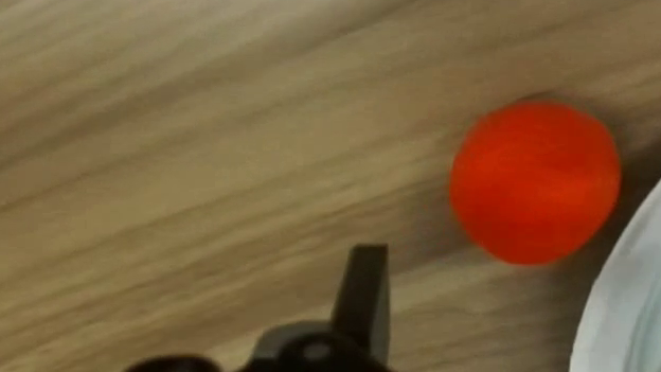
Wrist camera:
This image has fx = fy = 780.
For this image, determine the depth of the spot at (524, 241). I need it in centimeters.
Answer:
18.9
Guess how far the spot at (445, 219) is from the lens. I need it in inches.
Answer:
9.3
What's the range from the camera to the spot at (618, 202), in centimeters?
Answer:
22.6
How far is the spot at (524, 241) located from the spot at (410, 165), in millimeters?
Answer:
53
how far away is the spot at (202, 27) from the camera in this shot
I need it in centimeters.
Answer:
22.6
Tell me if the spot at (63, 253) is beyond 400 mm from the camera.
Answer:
nope
